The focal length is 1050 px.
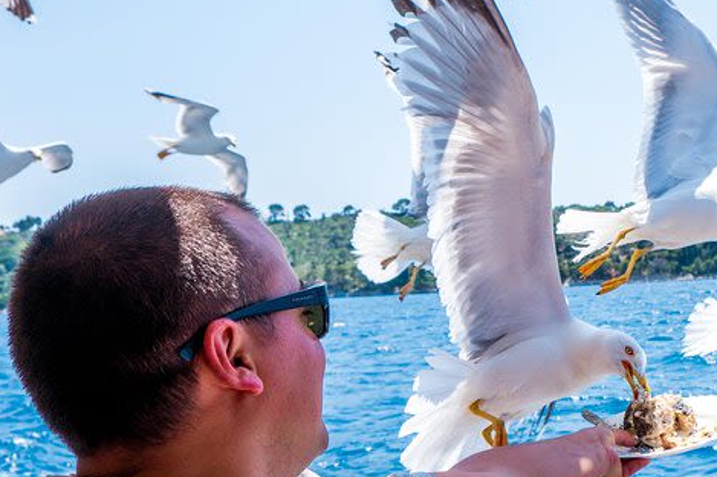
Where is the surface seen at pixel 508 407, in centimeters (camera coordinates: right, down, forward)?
(21, 24, 149)

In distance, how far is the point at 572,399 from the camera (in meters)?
8.19

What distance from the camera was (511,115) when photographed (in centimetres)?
133

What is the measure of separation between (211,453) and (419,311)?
19.9 meters

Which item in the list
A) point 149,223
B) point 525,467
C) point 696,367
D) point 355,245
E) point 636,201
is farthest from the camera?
point 696,367

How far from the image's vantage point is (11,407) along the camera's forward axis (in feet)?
33.2

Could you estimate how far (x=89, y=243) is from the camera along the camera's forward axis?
49 cm

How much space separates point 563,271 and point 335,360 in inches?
397

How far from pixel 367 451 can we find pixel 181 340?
625 cm

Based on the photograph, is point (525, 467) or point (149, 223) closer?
point (149, 223)

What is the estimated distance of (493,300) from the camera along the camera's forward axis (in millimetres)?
1505

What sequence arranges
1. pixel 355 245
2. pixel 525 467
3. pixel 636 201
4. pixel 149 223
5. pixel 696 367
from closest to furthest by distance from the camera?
pixel 149 223
pixel 525 467
pixel 636 201
pixel 355 245
pixel 696 367

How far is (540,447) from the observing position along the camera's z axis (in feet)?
2.94

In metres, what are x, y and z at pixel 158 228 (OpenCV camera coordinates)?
(-0.09, 0.00, 0.50)

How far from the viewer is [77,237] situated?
0.50 m

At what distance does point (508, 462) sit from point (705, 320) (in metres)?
1.92

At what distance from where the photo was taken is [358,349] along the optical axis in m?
14.2

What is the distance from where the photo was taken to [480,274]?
1.48m

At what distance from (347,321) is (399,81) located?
1767 cm

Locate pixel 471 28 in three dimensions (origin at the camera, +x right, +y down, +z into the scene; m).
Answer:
(0.14, -0.26, 1.27)

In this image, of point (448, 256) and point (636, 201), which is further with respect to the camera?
point (636, 201)

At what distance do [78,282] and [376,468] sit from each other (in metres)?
5.78

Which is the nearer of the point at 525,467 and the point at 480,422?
the point at 525,467
